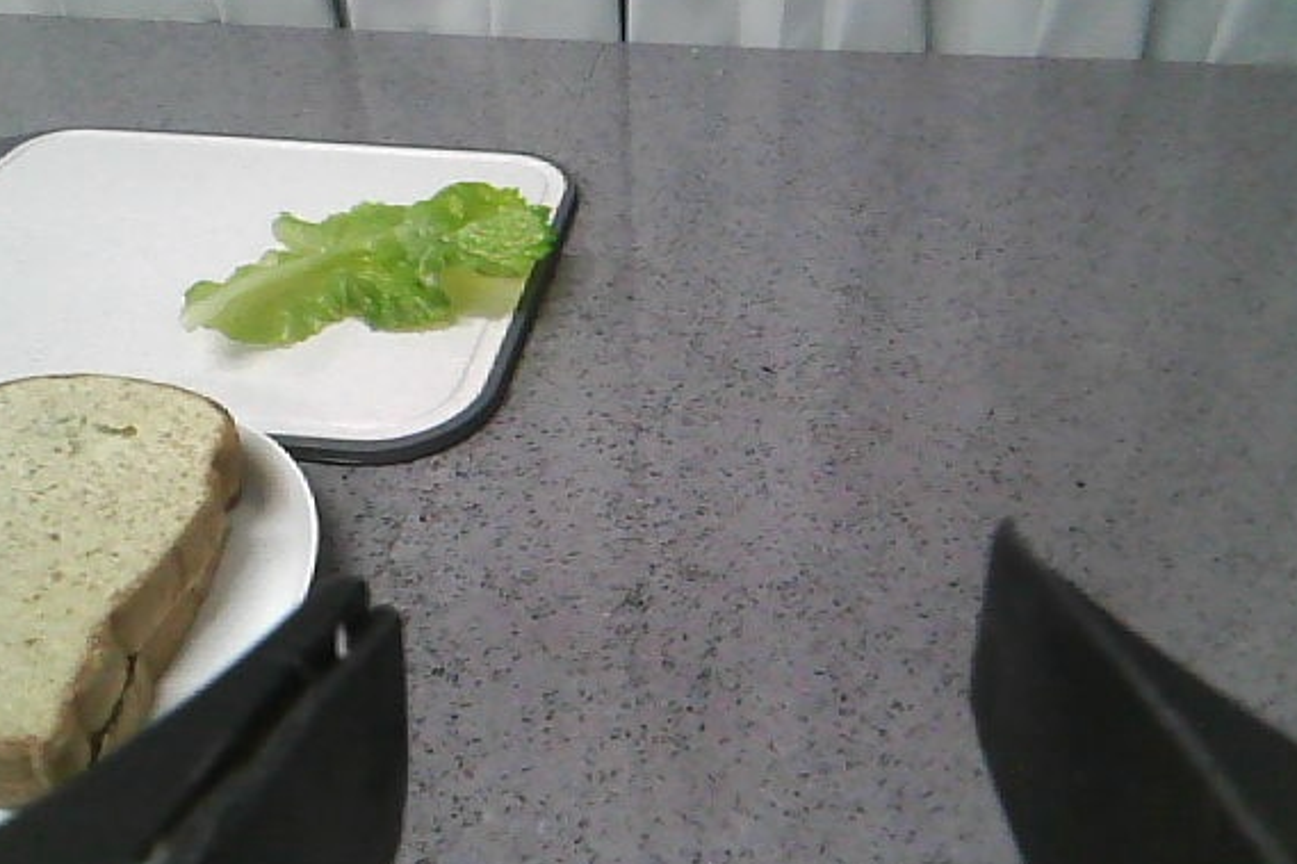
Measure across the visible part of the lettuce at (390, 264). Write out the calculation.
Physical span ~ 15.2 cm
Opposite edges: (186, 300), (554, 236)
Span in the image = sqrt((554 - 186)**2 + (300 - 236)**2) = 374 px
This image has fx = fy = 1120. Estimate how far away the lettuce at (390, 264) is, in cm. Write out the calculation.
Depth = focal length * physical span / span in the image = 1120 * 15.2 / 374 = 45.5 cm
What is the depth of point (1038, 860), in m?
0.10
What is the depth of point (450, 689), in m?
0.33
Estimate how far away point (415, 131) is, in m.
0.65
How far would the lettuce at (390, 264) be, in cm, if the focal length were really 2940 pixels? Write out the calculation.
Depth = focal length * physical span / span in the image = 2940 * 15.2 / 374 = 119.5 cm
